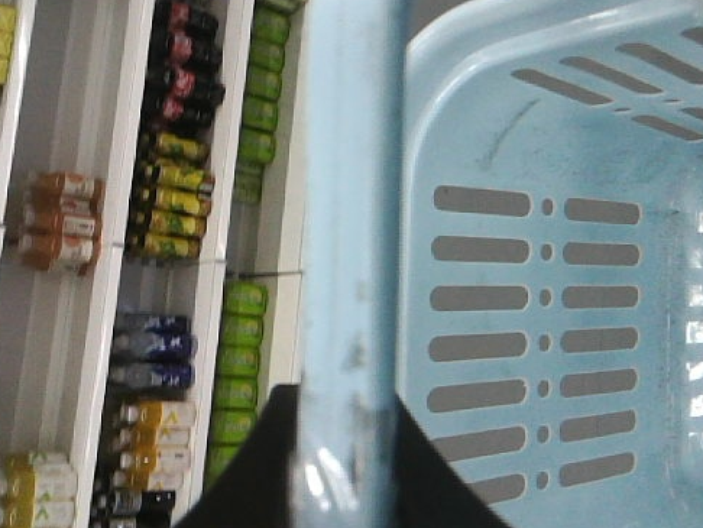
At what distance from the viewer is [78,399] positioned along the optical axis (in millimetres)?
1893

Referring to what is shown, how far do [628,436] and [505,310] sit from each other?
80 mm

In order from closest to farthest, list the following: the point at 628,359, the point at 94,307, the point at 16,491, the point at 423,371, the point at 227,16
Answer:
the point at 423,371 < the point at 628,359 < the point at 16,491 < the point at 94,307 < the point at 227,16

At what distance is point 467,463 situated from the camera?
25.1 cm

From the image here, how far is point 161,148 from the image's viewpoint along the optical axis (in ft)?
6.68

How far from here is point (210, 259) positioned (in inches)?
80.08

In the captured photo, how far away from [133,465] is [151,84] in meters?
1.05

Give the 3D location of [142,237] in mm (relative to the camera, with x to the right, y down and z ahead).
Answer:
(-586, -73, 1993)

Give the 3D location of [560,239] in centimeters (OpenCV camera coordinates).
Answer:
(8.0, -0.9, 27.6)

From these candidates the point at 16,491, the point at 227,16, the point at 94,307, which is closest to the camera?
the point at 16,491

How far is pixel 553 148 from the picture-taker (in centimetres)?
25.5

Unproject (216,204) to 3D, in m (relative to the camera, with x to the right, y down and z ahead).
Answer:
(-0.390, -0.171, 2.051)

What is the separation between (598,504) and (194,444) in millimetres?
1791

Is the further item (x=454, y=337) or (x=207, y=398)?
(x=207, y=398)

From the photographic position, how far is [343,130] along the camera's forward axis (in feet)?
0.30

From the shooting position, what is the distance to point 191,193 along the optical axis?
203.1 cm

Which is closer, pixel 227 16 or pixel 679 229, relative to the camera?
pixel 679 229

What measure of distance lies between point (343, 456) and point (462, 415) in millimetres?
173

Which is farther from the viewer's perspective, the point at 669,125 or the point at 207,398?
the point at 207,398

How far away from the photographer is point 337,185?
91 millimetres

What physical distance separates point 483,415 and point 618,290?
83 millimetres

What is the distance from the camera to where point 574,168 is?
0.27m

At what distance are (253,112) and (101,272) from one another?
0.73 m
